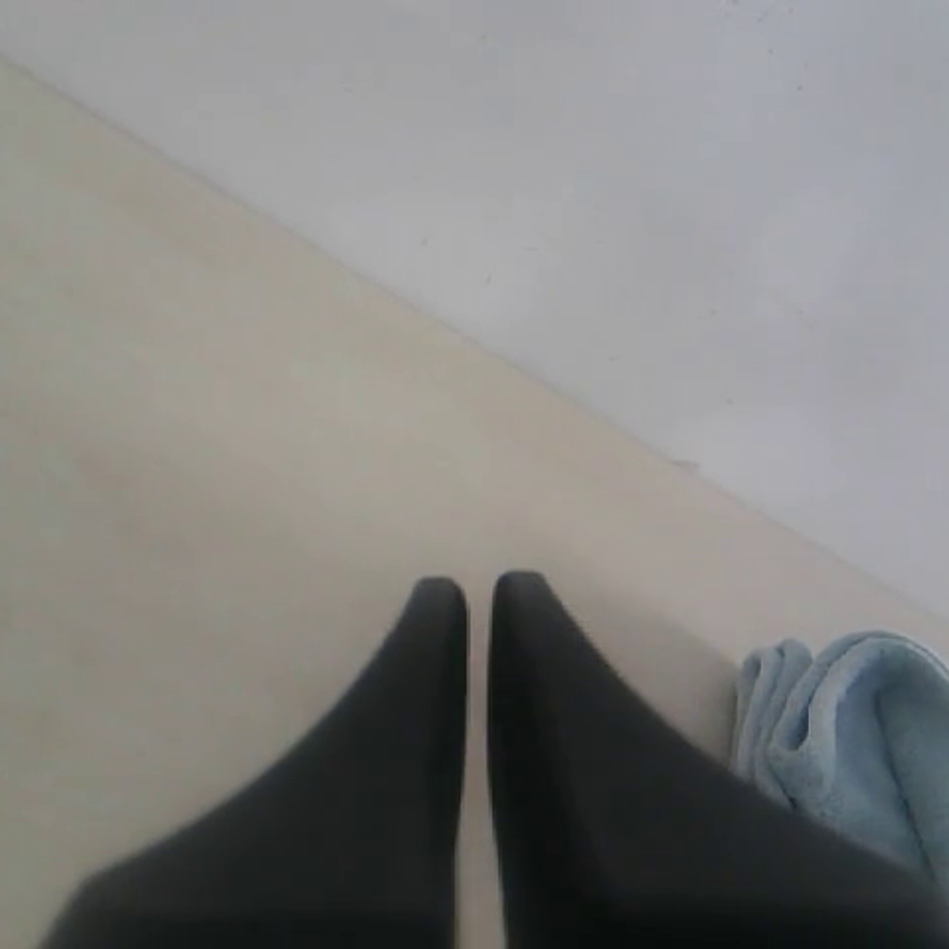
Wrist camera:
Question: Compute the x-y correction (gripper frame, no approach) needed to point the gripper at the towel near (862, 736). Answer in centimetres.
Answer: To center the towel near (862, 736) on the tool axis, the gripper moves 16.5 centimetres right and 20.2 centimetres down.

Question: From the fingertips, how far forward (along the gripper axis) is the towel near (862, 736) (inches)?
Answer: Approx. 9.9 inches.

